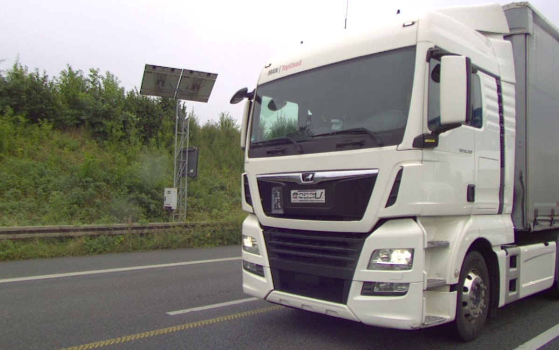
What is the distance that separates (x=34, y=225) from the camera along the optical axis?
38.9 feet

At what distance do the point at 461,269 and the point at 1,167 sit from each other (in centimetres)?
1706

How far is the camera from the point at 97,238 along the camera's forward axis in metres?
12.5

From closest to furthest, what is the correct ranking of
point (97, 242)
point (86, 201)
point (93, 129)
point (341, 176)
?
point (341, 176)
point (97, 242)
point (86, 201)
point (93, 129)

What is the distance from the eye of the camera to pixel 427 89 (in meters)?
4.66

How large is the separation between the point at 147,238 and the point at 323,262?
10105mm

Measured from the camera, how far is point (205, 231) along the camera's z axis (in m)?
15.1

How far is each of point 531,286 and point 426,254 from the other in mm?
2916

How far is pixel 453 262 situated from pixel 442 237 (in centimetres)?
28

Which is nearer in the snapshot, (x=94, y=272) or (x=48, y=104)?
(x=94, y=272)

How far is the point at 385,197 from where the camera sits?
4661mm

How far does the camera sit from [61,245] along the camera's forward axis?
38.3 feet

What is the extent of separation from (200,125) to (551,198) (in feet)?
82.2

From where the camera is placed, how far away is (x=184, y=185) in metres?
21.2

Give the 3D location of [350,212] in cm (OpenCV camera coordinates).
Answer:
(71, 37, 489)

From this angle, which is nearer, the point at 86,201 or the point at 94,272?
the point at 94,272

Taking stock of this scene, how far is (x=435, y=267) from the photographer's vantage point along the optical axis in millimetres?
4970

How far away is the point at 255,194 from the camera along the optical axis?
5854 mm

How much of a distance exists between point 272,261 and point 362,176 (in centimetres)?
155

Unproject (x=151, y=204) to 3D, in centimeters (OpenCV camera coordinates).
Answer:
(-510, 110, 1785)

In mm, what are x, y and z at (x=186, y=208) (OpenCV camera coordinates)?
(-3556, 1206, 17208)

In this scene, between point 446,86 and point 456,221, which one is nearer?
point 446,86

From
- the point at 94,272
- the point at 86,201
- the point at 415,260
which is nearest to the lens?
the point at 415,260
